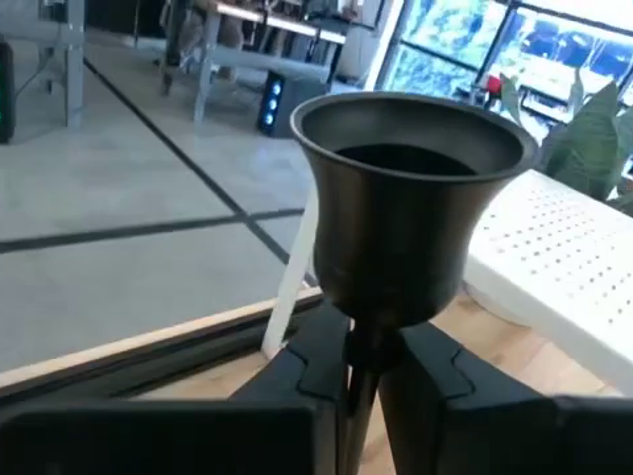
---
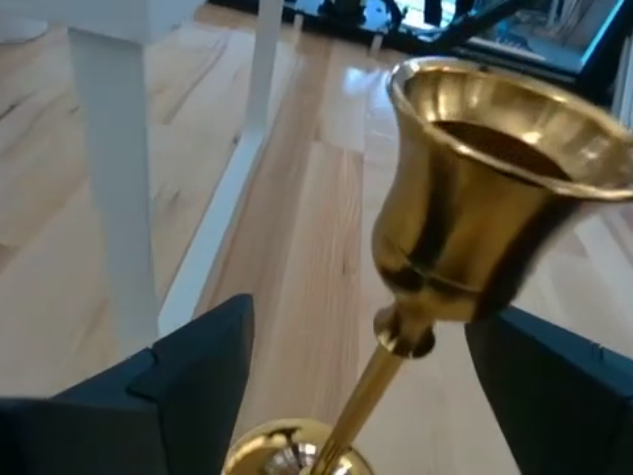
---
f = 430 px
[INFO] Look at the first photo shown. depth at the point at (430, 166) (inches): 3
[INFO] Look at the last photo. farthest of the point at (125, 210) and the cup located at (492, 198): point at (125, 210)
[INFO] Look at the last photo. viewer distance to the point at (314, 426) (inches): 7
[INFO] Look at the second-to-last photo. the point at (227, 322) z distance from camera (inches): 12
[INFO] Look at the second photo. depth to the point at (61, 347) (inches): 7
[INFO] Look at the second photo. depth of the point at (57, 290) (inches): 8
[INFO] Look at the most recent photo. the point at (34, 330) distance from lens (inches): 7
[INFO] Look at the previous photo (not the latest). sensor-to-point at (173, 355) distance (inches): 11
